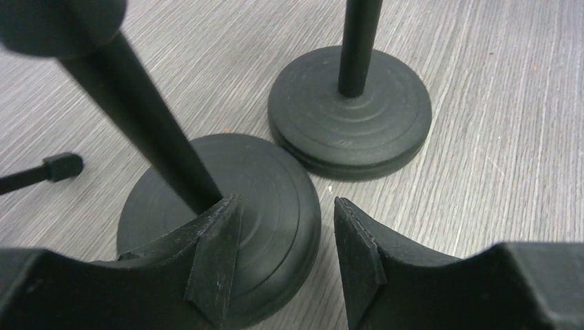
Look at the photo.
The Euclidean distance from the gripper fingertips to the black stand located at <349, 106> is 76 mm.
